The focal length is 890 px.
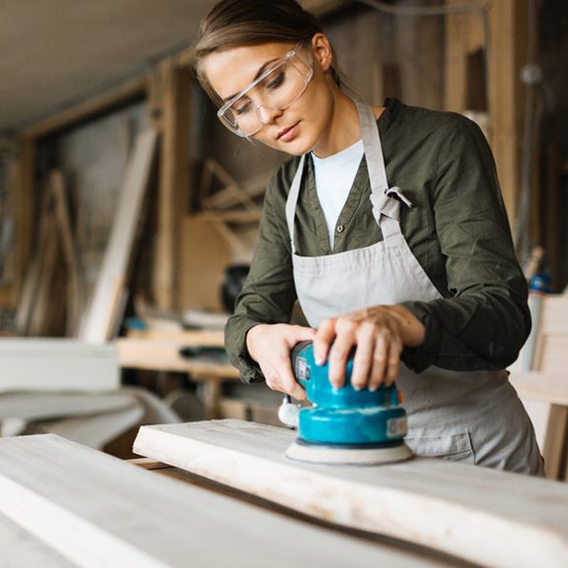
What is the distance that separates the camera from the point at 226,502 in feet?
3.79

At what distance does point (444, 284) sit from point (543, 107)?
2917 millimetres

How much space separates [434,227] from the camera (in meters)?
1.60

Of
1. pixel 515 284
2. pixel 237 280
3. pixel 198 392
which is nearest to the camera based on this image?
pixel 515 284

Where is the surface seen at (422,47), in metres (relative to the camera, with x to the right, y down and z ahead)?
(0.79, -1.35, 5.07)

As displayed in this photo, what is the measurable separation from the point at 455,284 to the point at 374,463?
38 cm

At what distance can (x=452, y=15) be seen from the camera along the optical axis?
4.50 meters

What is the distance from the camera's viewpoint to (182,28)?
6.22m

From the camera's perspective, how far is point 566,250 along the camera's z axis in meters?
4.24

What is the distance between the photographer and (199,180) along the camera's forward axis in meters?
7.11

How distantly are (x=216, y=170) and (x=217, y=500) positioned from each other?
225 inches

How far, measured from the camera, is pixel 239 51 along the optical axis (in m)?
1.62

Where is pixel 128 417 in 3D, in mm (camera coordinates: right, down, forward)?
(-764, 657, 4344)

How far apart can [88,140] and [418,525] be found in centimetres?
825

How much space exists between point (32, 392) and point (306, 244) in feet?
9.16

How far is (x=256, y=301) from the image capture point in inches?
72.6

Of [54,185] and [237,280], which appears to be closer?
[237,280]

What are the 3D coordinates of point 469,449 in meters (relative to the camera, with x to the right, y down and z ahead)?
(0.35, 0.31, 1.66)

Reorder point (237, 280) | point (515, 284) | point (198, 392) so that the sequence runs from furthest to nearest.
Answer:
1. point (198, 392)
2. point (237, 280)
3. point (515, 284)

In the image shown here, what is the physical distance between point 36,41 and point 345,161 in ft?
17.4

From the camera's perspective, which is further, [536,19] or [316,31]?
[536,19]

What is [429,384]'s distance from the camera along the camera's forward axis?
1674 mm

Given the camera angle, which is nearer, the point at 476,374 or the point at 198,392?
the point at 476,374
